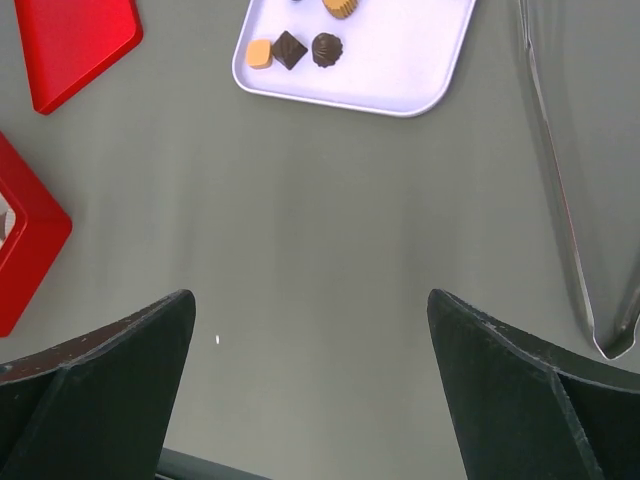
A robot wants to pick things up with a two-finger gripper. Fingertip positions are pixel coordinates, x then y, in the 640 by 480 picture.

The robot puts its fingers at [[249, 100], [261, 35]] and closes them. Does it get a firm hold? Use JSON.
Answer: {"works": false, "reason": "blocked"}

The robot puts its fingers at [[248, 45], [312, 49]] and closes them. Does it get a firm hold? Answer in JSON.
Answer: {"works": false, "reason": "blocked"}

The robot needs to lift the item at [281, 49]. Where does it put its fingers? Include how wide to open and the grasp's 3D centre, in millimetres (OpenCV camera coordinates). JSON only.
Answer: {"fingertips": [[272, 78], [292, 28]], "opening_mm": 53, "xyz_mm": [-38, -188, 387]}

